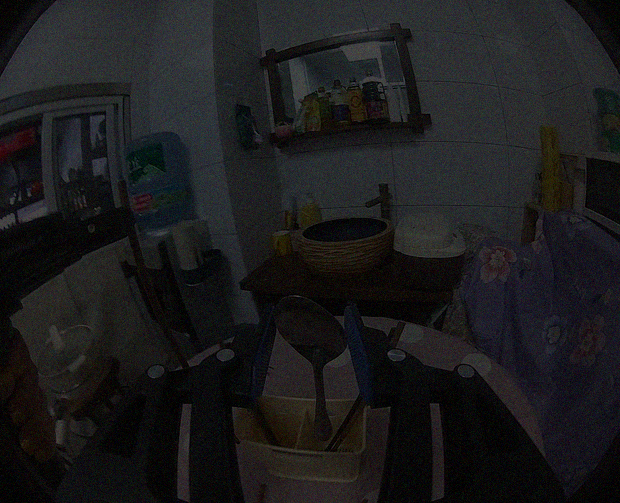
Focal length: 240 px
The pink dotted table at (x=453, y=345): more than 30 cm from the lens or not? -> yes
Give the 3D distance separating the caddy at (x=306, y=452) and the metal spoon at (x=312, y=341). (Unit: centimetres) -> 15.8
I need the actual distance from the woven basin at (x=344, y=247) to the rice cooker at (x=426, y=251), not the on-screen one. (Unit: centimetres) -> 26.4
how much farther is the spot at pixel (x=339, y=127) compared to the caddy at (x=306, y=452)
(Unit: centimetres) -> 77.5
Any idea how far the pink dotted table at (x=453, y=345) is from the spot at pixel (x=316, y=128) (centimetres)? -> 98.3
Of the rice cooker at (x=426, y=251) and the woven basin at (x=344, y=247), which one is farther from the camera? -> woven basin
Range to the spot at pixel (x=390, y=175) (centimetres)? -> 103.3
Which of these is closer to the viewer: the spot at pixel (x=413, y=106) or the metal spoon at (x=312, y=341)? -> metal spoon at (x=312, y=341)
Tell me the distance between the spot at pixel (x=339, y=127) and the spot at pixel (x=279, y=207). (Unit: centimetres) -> 52.3
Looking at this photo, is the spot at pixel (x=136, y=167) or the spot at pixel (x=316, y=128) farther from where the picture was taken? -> spot at pixel (x=316, y=128)
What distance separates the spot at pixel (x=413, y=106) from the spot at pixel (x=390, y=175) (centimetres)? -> 35.7
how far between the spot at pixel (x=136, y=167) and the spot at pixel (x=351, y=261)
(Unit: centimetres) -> 89.4
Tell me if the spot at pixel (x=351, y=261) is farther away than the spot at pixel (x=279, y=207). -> no
